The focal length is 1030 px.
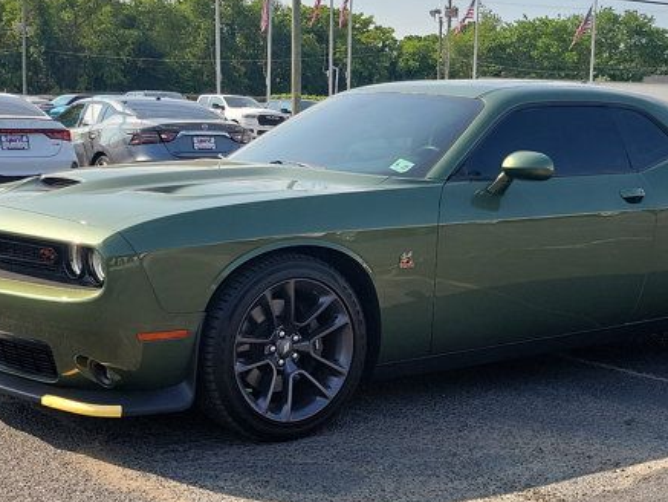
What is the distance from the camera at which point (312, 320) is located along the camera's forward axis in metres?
4.06

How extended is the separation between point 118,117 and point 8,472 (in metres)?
9.32

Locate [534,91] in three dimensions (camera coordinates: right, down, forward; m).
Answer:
(0.98, -0.78, 5.00)

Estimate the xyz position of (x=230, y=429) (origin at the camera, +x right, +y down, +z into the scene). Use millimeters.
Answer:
(-399, 685, 3952)

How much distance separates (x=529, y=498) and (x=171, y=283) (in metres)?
1.46

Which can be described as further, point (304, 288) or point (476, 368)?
point (476, 368)

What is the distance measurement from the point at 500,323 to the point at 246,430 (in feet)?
4.35

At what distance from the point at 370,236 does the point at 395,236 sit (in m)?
0.12

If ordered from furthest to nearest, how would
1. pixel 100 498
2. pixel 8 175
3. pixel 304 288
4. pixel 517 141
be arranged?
pixel 8 175 > pixel 517 141 > pixel 304 288 > pixel 100 498

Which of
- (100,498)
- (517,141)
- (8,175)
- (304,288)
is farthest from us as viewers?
(8,175)

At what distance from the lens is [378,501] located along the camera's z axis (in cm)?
343

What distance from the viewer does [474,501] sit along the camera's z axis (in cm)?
343

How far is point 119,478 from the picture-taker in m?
3.61

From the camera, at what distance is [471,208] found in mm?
4457

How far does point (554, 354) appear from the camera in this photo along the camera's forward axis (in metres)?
5.64

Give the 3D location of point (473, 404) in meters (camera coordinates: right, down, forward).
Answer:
(0.63, 0.69, 4.59)

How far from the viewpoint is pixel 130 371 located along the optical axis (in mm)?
3720

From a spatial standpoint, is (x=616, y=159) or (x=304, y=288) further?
(x=616, y=159)

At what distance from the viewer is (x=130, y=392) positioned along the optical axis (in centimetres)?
381

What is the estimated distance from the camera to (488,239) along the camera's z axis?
14.7ft

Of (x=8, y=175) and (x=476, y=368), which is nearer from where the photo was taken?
(x=476, y=368)

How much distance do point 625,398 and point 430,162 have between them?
1462 mm

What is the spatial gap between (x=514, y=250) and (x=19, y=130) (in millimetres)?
7562
